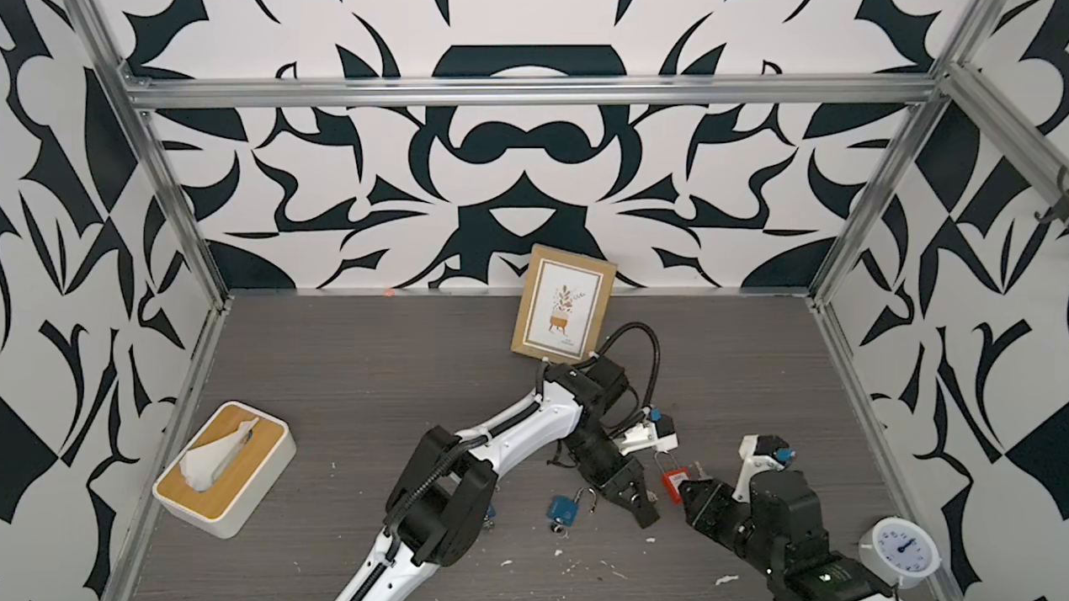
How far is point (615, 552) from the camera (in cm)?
91.2
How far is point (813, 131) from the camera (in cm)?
102.8
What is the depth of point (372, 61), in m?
0.938
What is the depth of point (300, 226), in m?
1.171
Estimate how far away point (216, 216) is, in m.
1.149
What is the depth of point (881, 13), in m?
0.883
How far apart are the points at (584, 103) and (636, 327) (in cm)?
36.2
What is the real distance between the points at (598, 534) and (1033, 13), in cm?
88.1
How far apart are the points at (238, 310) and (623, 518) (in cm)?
81.7
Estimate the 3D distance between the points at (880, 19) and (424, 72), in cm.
65.0
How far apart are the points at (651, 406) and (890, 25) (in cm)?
63.1
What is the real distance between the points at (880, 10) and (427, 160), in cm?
68.9
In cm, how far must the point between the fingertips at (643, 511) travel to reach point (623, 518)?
3.1
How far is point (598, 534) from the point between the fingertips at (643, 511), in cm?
7.5
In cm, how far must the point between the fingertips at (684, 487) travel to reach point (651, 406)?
12.5
